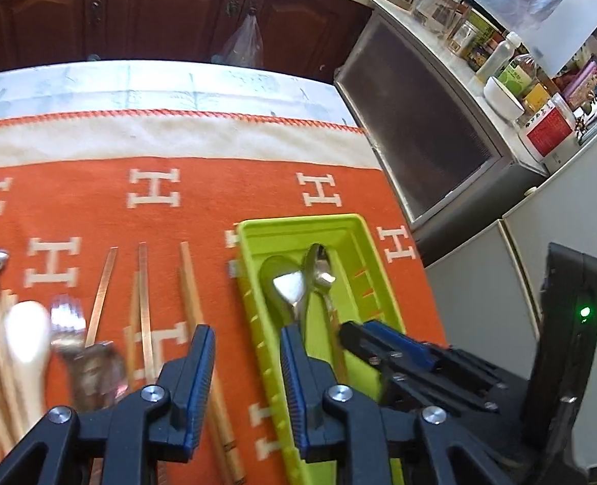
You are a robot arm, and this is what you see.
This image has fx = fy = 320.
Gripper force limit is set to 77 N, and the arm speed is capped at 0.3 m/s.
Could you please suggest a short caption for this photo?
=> Robot grippers above a kitchen table
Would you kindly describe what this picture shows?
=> Black robot grippers reach over a table with an orange and white patterned cloth, where chopsticks, spoons and a fork lie beside a green tray holding more utensils.
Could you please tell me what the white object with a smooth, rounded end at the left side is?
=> A spoon
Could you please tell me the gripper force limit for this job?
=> 77 N
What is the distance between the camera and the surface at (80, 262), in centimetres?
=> 20.3 cm.
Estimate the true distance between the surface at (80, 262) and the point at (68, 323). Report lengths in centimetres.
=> 5.5 cm.
